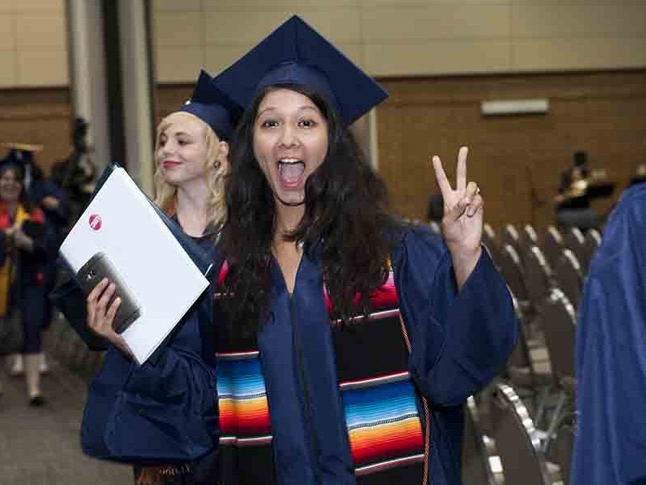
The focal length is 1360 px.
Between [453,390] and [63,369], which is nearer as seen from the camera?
[453,390]

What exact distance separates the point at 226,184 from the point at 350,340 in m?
0.45

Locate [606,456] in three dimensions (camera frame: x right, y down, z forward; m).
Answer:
(0.36, 0.27, 1.72)

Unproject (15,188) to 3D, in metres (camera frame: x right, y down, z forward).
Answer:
(-2.02, -0.35, 8.89)

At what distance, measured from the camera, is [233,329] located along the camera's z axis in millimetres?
2516

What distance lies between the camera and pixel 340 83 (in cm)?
266

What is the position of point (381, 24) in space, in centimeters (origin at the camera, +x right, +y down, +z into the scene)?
(83, -310, 1929)

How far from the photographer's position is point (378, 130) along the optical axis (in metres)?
19.9

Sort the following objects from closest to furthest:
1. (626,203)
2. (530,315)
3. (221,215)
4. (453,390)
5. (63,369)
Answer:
1. (626,203)
2. (453,390)
3. (221,215)
4. (530,315)
5. (63,369)

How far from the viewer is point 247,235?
103 inches

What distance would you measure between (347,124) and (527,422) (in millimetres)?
889

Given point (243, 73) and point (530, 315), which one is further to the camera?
point (530, 315)

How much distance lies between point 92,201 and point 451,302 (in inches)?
29.7

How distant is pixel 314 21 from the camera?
18703mm

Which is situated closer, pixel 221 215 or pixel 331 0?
pixel 221 215

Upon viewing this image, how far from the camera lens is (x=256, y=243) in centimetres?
261

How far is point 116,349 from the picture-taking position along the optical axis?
2.76m

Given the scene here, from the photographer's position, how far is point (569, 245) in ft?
34.0

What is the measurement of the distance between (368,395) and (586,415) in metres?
0.75

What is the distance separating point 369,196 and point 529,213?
58.7 feet

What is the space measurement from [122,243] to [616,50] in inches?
711

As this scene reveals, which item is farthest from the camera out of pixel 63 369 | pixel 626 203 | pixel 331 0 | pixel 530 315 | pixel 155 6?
pixel 331 0

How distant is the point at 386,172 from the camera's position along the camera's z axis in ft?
65.3
